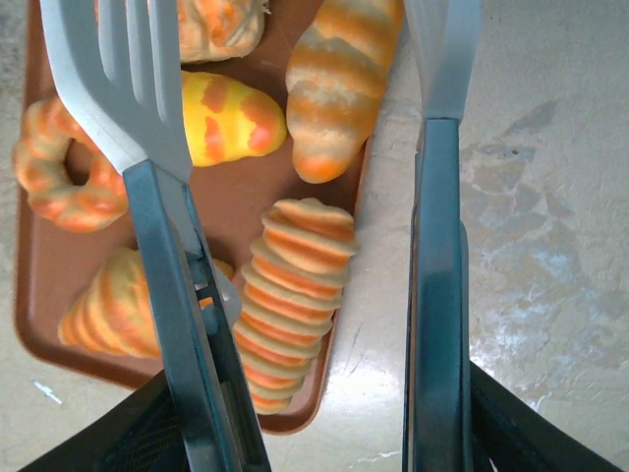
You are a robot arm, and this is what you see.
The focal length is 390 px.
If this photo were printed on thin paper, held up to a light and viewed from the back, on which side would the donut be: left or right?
right
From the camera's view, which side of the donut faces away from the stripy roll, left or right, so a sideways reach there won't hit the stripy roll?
left
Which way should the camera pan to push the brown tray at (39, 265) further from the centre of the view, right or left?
right
